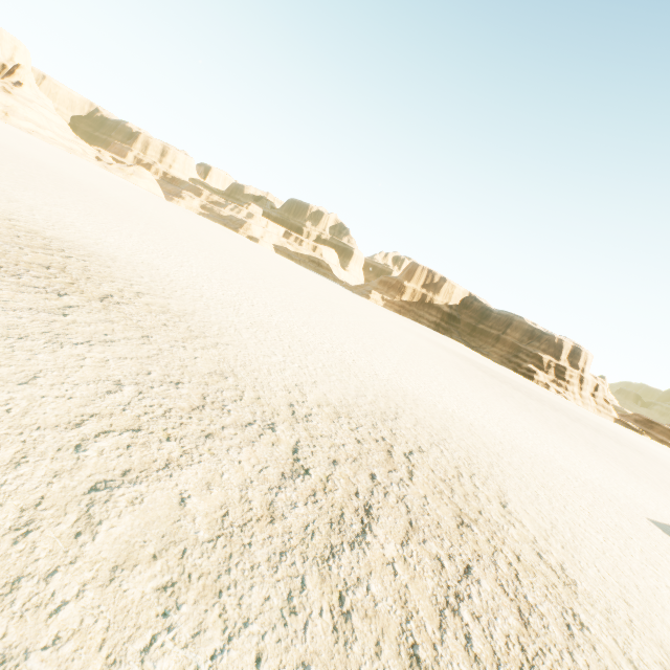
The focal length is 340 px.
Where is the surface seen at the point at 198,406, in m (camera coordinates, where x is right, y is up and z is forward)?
(-1.53, -0.80, 3.76)

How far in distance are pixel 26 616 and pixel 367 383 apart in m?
7.04

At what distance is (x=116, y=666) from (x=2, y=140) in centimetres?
3951

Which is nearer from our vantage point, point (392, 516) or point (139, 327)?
point (392, 516)

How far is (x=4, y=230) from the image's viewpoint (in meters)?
6.34

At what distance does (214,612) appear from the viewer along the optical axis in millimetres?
1873

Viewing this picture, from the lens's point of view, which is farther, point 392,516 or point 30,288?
point 30,288

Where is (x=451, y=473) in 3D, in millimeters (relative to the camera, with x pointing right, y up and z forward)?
(1857, -2206, 5328)

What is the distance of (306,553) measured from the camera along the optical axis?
8.37 feet

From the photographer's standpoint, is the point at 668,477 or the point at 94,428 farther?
the point at 668,477

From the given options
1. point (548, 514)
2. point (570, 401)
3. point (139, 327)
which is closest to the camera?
point (139, 327)

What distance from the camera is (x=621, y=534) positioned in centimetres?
638

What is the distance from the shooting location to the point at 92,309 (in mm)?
4875

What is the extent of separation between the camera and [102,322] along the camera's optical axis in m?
4.61

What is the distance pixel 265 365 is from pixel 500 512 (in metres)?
4.32

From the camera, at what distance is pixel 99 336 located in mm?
4219

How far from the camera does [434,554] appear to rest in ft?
10.7

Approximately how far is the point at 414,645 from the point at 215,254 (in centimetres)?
2051

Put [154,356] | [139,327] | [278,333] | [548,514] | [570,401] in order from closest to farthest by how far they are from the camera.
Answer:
1. [154,356]
2. [139,327]
3. [548,514]
4. [278,333]
5. [570,401]

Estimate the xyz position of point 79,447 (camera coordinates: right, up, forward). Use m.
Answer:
(-1.91, -0.84, 2.50)

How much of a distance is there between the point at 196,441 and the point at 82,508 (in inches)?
44.6

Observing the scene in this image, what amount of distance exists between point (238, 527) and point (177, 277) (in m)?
8.42

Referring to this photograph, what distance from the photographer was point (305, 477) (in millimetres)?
3438
